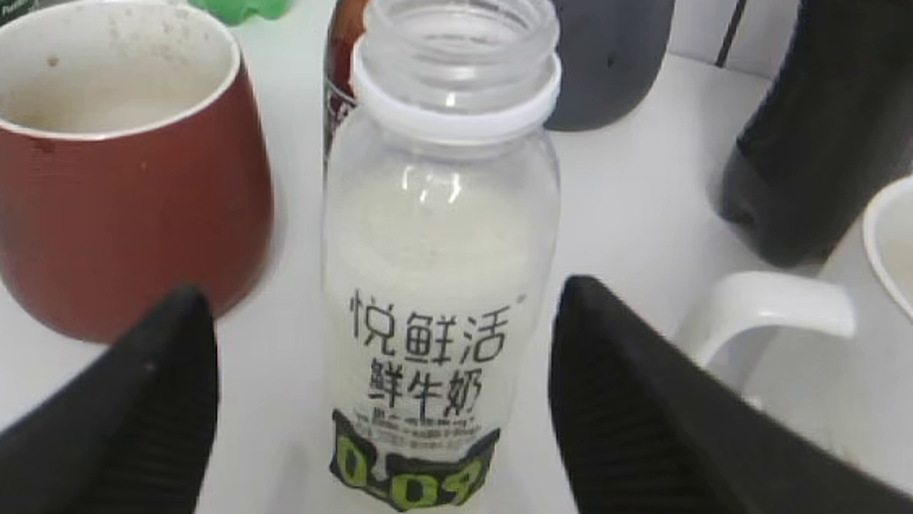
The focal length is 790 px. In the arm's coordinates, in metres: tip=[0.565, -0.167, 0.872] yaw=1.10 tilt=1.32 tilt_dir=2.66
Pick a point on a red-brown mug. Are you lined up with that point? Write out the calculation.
Red-brown mug: at (104, 169)
Where the gripper would land if lowered straight down: below the image
Error right in the image ≈ -0.070 m
Error up in the image ≈ 0.088 m
Image right, in the arm's axes = (cos(yaw), sin(yaw)) = (cos(1.10), sin(1.10)) = (0.454, 0.891)
Image up, in the arm's axes = (-sin(yaw), cos(yaw)) = (-0.891, 0.454)
Move = error right * image right + error up * image up = -0.070 * (0.454, 0.891) + 0.088 * (-0.891, 0.454) = (-0.110, -0.022) m
Target = tip + move = (0.565, -0.167) + (-0.110, -0.022) = (0.455, -0.189) m
Length of the move = sqrt((-0.110)^2 + (-0.022)^2) = 0.112 m
Lined up (within 0.02 m)? 0.112 >= 0.02, so no
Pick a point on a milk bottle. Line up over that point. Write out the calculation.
Milk bottle: at (441, 261)
Where the gripper would land if lowered straight down: below the image
Error right in the image ≈ 0.012 m
Error up in the image ≈ 0.032 m
Image right, in the arm's axes = (cos(yaw), sin(yaw)) = (cos(1.10), sin(1.10)) = (0.454, 0.891)
Image up, in the arm's axes = (-sin(yaw), cos(yaw)) = (-0.891, 0.454)
Move = error right * image right + error up * image up = 0.012 * (0.454, 0.891) + 0.032 * (-0.891, 0.454) = (-0.023, 0.025) m
Target = tip + move = (0.565, -0.167) + (-0.023, 0.025) = (0.542, -0.142) m
Length of the move = sqrt((-0.023)^2 + 0.025^2) = 0.034 m
Lined up before moving (within 0.02 m)? 0.034 >= 0.02, so no
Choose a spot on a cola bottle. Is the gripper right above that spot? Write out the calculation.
Cola bottle: at (832, 65)
Where the gripper would land if lowered straight down: below the image
Error right in the image ≈ 0.144 m
Error up in the image ≈ 0.138 m
Image right, in the arm's axes = (cos(yaw), sin(yaw)) = (cos(1.10), sin(1.10)) = (0.454, 0.891)
Image up, in the arm's axes = (-sin(yaw), cos(yaw)) = (-0.891, 0.454)
Move = error right * image right + error up * image up = 0.144 * (0.454, 0.891) + 0.138 * (-0.891, 0.454) = (-0.058, 0.191) m
Target = tip + move = (0.565, -0.167) + (-0.058, 0.191) = (0.507, 0.024) m
Length of the move = sqrt((-0.058)^2 + 0.191^2) = 0.200 m
Lined up (within 0.02 m)? 0.200 >= 0.02, so no
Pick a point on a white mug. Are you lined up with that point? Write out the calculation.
White mug: at (759, 310)
Where the gripper would land if lowered straight down: below the image
Error right in the image ≈ 0.089 m
Error up in the image ≈ 0.045 m
Image right, in the arm's axes = (cos(yaw), sin(yaw)) = (cos(1.10), sin(1.10)) = (0.454, 0.891)
Image up, in the arm's axes = (-sin(yaw), cos(yaw)) = (-0.891, 0.454)
Move = error right * image right + error up * image up = 0.089 * (0.454, 0.891) + 0.045 * (-0.891, 0.454) = (0.000, 0.100) m
Target = tip + move = (0.565, -0.167) + (0.000, 0.100) = (0.565, -0.067) m
Length of the move = sqrt(0.000^2 + 0.100^2) = 0.100 m
Lined up (within 0.02 m)? 0.100 >= 0.02, so no
